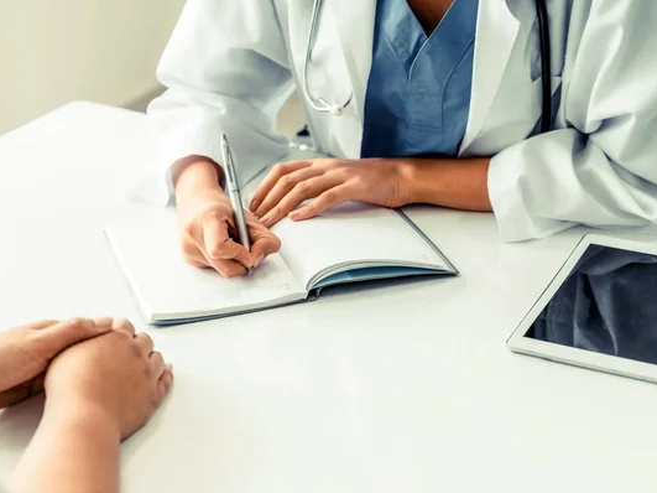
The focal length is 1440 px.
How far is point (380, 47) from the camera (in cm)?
139.5
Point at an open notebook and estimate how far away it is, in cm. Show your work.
Location: (281, 273)
Endpoints: (123, 273), (434, 248)
Size in the image = sqrt((434 - 123)**2 + (273 - 248)**2) = 312 px
True size ~ 27.3 cm
Depth = focal length * true size / size in the image = 1440 * 27.3 / 312 = 126.0 cm
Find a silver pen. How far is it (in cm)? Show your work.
Location: (235, 197)
Endpoints: (222, 134), (250, 275)
Size in the image = sqrt((250 - 222)**2 + (275 - 134)**2) = 144 px
True size ~ 12.8 cm
Depth = focal length * true size / size in the image = 1440 * 12.8 / 144 = 128.0 cm
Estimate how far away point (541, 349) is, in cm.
115.0
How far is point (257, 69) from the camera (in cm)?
152.8
